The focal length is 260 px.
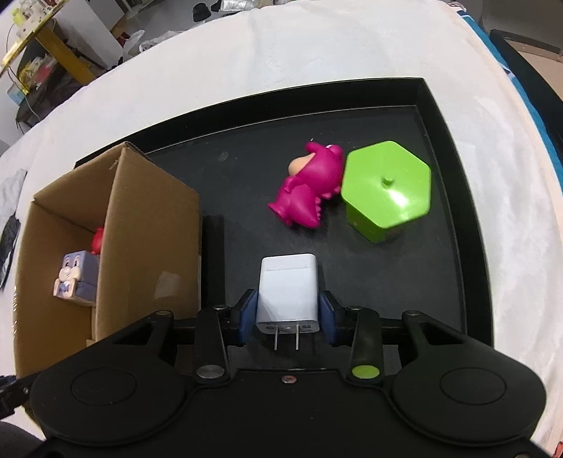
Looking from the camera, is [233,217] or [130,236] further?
[233,217]

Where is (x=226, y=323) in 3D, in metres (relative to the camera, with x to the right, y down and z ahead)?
(-0.022, 0.037, 0.097)

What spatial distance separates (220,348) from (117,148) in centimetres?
13.6

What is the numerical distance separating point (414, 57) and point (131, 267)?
33.6cm

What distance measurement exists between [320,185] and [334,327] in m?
0.108

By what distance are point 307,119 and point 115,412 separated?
0.810 ft

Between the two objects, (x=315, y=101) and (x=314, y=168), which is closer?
(x=314, y=168)

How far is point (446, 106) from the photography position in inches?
7.99

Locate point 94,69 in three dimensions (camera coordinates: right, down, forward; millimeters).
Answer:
(-1198, -1012, 1133)

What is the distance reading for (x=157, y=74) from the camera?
33.7 centimetres

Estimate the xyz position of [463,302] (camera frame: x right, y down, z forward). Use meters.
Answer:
(0.132, 0.054, 0.155)

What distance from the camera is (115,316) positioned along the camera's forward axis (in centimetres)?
10.9

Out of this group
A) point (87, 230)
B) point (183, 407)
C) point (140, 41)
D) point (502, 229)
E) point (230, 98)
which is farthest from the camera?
point (140, 41)

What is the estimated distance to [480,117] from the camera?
0.619ft

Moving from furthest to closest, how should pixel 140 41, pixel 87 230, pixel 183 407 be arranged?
pixel 140 41
pixel 87 230
pixel 183 407

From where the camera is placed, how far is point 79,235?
8.60 inches

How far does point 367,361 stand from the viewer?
0.060 meters

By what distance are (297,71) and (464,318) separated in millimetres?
291

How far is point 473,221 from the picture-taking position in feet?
0.481

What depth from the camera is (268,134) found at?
23.7 cm

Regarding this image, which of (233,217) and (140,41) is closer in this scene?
(233,217)

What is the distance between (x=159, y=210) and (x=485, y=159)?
264 millimetres

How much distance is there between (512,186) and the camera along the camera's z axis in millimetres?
164
